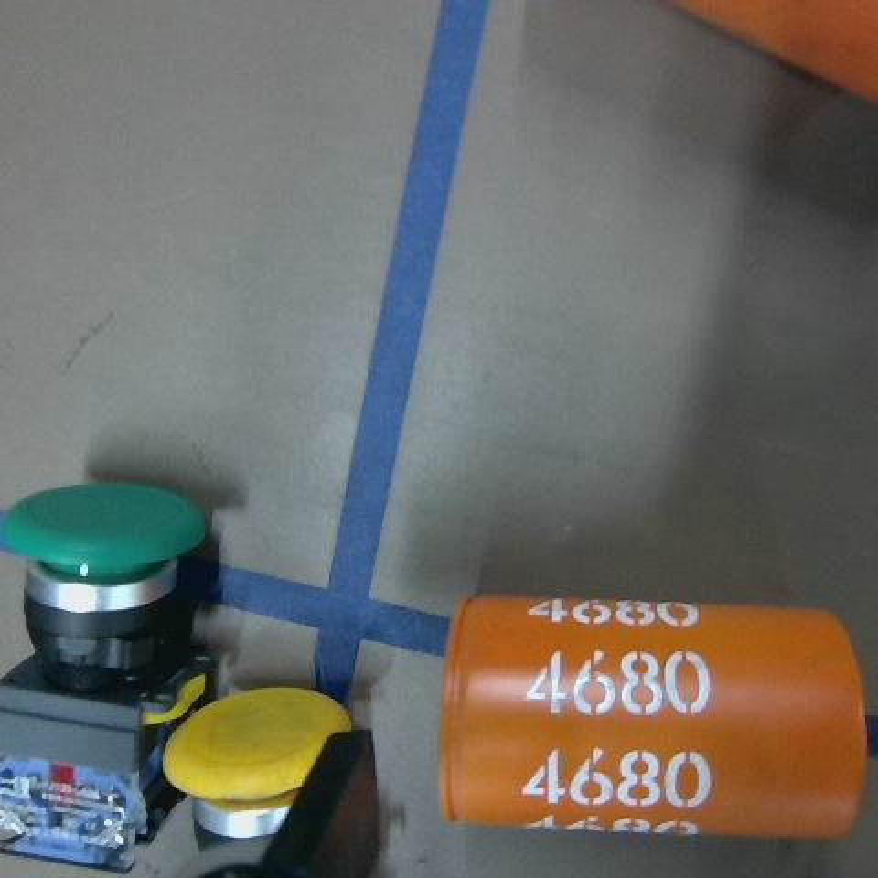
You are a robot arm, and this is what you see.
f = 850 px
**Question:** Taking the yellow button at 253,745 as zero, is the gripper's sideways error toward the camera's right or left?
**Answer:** Right.

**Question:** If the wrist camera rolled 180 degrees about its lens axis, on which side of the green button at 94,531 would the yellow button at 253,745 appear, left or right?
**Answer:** Left.

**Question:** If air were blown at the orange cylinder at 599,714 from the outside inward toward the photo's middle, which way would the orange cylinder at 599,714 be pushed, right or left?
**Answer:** Left.

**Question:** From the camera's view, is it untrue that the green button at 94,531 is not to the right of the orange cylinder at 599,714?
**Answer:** No.

